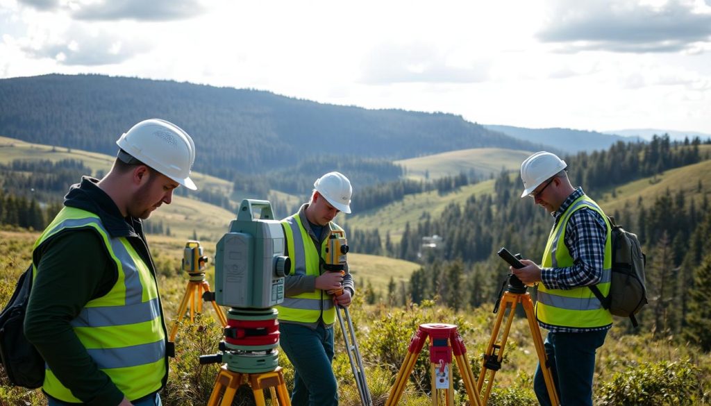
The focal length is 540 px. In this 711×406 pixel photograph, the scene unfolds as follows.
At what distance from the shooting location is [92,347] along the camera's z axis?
258cm

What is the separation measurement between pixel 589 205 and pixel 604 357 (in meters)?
5.72

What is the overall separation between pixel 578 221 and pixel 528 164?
68 centimetres

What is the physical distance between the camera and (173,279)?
16062 mm

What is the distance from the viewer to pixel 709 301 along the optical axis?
107 feet

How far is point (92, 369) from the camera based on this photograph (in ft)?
7.90

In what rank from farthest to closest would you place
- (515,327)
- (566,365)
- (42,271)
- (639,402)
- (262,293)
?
(515,327), (639,402), (566,365), (262,293), (42,271)

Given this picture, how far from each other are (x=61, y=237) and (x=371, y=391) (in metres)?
4.38

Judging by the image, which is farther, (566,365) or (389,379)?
(389,379)

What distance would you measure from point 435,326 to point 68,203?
2667mm

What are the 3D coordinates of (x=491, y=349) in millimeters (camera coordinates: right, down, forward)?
(1330, 1428, 5293)

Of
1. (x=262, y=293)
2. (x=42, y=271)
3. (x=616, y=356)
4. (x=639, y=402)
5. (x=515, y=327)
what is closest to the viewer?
(x=42, y=271)

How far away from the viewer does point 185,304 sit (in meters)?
7.12

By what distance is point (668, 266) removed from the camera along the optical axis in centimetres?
6362

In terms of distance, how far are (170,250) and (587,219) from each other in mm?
77119

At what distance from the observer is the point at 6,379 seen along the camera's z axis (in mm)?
5598

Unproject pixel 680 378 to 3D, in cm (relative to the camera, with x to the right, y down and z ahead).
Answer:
(364, 197, 607)

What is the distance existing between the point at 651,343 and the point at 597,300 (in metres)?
6.29

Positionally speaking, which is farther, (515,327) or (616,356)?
(515,327)

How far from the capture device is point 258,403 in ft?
9.66

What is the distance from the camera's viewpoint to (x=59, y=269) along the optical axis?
7.62ft

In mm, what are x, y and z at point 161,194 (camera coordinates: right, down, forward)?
(-1010, -43, 2826)

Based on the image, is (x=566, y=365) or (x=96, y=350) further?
(x=566, y=365)
